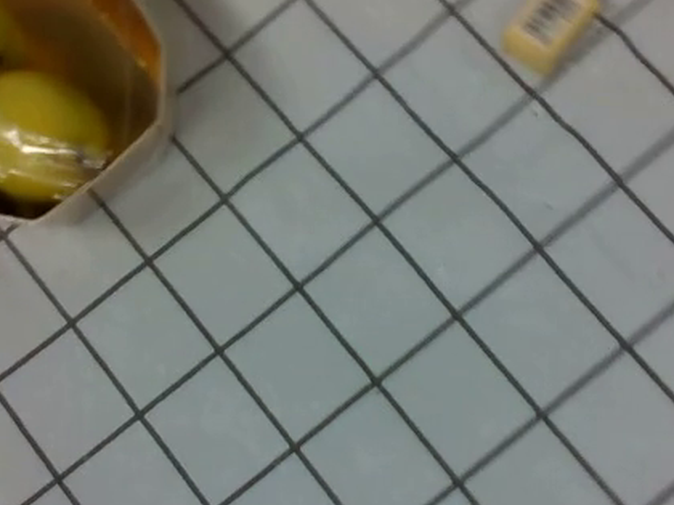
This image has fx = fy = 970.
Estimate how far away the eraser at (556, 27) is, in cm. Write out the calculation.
Real size ~ 2.6 cm
Opposite edges: (525, 3), (573, 41)
Apparent size = sqrt((573 - 525)**2 + (41 - 3)**2) = 61 px
Depth = focal length * real size / apparent size = 970 * 2.6 / 61 = 41.3 cm
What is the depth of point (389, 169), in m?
0.41
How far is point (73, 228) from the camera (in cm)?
41.4
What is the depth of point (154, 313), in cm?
40.4
